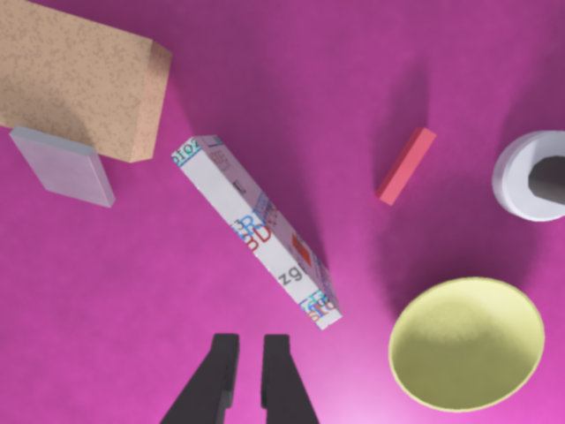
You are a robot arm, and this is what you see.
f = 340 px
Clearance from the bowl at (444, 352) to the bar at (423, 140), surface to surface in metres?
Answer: 0.09
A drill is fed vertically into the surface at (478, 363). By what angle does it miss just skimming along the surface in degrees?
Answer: 53
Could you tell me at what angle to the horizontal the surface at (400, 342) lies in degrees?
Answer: 44
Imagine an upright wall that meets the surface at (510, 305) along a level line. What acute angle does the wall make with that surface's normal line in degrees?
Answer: 49
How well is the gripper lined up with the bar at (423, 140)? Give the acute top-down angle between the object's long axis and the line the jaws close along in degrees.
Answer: 62
